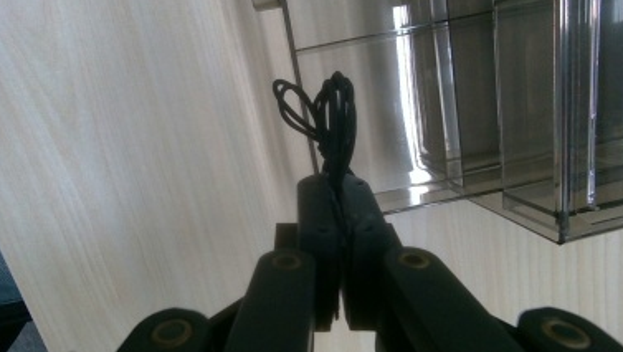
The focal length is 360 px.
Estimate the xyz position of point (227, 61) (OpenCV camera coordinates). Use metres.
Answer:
(-0.045, -0.061, 0.190)

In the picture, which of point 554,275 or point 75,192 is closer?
point 75,192

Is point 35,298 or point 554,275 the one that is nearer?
point 35,298

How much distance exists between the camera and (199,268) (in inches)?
8.46

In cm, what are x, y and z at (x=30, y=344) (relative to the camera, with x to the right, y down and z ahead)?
(-71.3, 42.8, 87.3)

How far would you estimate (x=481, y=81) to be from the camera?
21.2 centimetres

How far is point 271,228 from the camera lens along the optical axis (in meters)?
0.216

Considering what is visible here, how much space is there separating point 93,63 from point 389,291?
187 millimetres

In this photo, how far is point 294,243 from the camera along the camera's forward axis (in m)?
0.085

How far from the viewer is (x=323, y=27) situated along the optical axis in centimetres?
19.3

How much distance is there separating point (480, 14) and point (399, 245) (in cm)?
17.7

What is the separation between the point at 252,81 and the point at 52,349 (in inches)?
8.00

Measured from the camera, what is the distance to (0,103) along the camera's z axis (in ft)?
0.579

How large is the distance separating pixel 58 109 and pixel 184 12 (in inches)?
3.28

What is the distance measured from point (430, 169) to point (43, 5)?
0.739 feet

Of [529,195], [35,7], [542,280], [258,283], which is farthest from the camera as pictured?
[542,280]

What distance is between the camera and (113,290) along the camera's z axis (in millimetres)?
209

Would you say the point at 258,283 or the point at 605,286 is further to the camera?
the point at 605,286

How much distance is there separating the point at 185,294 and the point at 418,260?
7.22 inches

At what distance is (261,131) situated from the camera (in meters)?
0.201

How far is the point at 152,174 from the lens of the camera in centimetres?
19.7

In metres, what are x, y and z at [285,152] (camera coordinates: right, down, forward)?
(-0.015, -0.013, 0.206)

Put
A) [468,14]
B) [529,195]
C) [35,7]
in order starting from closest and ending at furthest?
1. [529,195]
2. [35,7]
3. [468,14]
